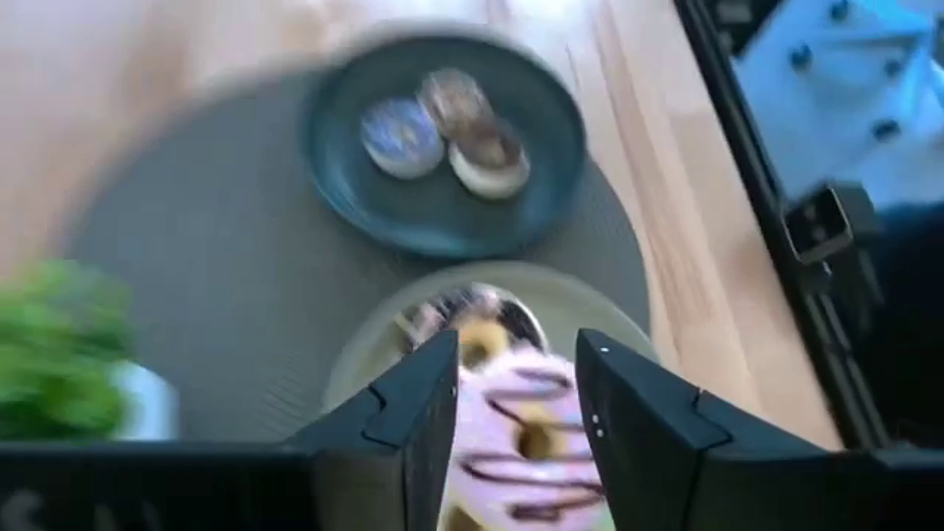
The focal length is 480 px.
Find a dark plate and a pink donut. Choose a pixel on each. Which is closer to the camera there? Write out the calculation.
Dark plate: pixel (421, 214), depth ≈ 30.0 cm
Pink donut: pixel (503, 397), depth ≈ 20.6 cm
Comparison: 20.6 < 30.0
Closer: pink donut
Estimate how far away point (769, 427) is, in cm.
6.3
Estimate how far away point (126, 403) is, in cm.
17.0
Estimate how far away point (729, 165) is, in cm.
36.9
